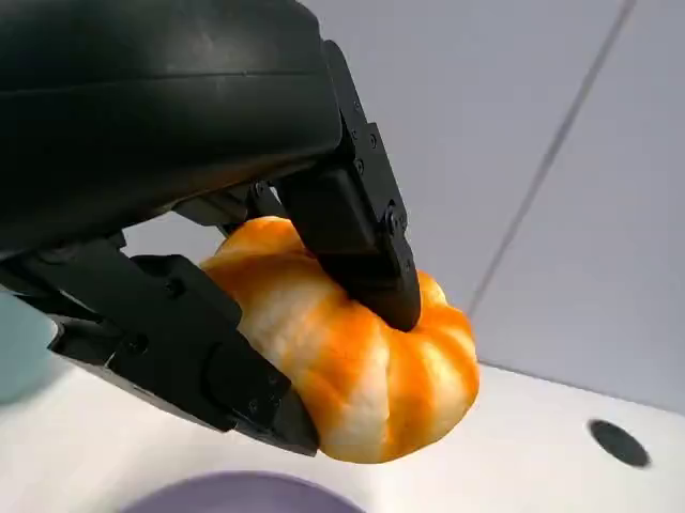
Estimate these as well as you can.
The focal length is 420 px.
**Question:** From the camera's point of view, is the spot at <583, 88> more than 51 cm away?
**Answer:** No

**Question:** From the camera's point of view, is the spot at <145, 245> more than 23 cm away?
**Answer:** Yes

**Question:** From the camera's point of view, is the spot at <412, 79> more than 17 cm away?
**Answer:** Yes

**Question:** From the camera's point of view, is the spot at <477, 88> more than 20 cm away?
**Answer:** Yes

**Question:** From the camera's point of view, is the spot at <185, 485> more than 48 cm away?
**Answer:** No

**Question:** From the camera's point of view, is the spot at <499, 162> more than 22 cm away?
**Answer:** Yes

